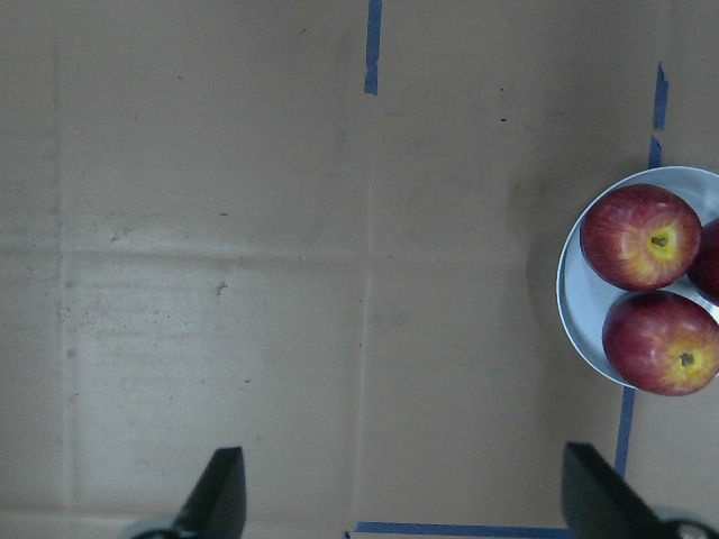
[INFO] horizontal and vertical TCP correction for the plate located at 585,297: Right: 17.0 centimeters / up: 0.8 centimeters.
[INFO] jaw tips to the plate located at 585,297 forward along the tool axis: 27.2 centimeters.
